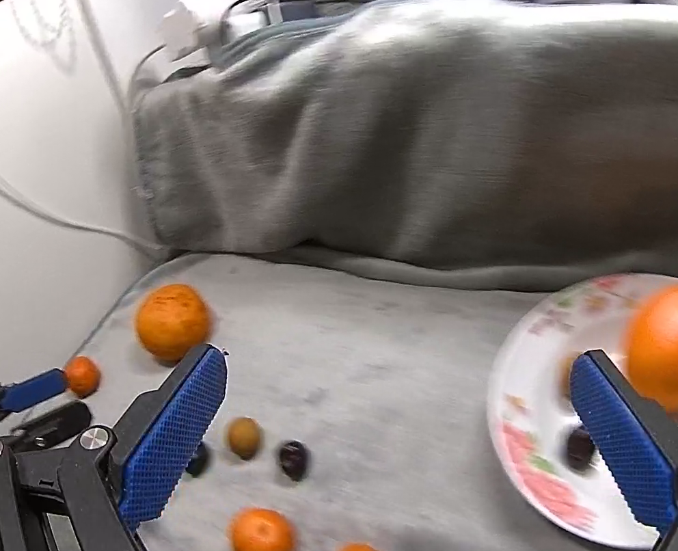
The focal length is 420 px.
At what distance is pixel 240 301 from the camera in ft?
1.315

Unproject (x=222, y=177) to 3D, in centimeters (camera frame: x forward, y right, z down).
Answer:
(39.6, -11.6, -9.3)

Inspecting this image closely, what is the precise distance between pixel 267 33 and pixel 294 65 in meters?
0.040

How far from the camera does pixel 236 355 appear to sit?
13.74 inches

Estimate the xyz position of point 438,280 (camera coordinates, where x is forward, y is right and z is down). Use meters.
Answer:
(0.342, 0.082, 0.005)

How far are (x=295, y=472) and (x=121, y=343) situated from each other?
27.6 cm

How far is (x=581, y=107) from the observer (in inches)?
7.62

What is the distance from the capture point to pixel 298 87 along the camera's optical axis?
0.281m

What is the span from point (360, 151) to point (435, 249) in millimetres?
101

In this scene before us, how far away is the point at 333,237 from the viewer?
15.22 inches

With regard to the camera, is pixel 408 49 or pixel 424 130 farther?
pixel 424 130

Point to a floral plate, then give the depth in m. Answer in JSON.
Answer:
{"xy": [536, 457], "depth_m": 0.186}

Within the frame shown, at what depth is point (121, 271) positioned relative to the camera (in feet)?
1.593

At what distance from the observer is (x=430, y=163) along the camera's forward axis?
28.1 cm

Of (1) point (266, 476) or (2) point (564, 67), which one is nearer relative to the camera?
(2) point (564, 67)

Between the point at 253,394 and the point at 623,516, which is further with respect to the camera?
the point at 253,394

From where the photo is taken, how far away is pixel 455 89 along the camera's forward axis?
23.2 centimetres

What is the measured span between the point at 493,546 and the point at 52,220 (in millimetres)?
499
